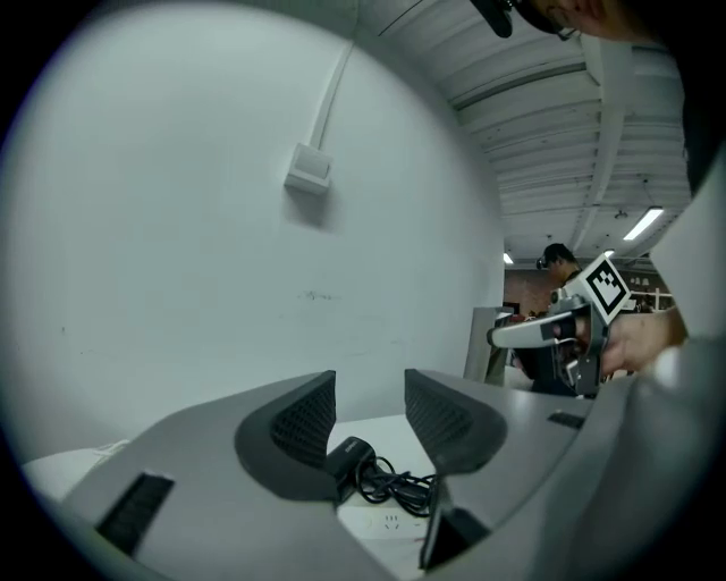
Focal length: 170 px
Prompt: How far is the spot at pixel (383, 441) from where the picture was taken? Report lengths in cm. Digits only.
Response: 31.1

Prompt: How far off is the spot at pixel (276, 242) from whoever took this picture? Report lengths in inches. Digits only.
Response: 12.0

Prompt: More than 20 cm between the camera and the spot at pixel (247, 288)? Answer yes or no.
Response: Yes

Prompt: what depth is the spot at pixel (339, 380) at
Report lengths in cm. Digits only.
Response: 40.3

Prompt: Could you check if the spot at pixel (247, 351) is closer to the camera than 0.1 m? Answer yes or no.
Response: No

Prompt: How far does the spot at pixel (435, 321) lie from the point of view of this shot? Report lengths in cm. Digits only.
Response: 66.2

